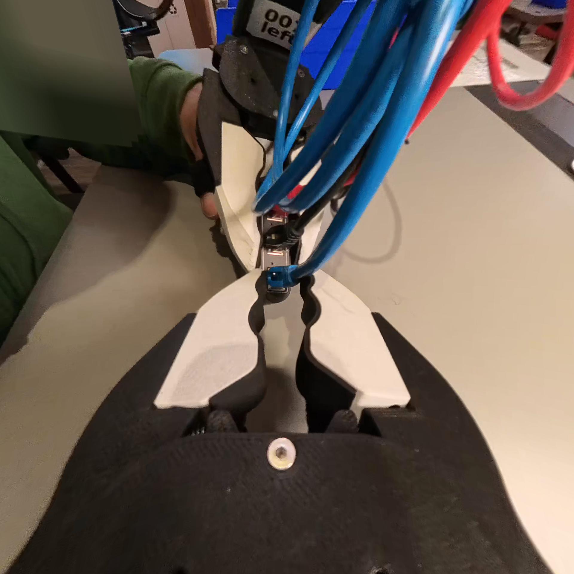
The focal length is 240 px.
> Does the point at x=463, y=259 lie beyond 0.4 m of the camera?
No
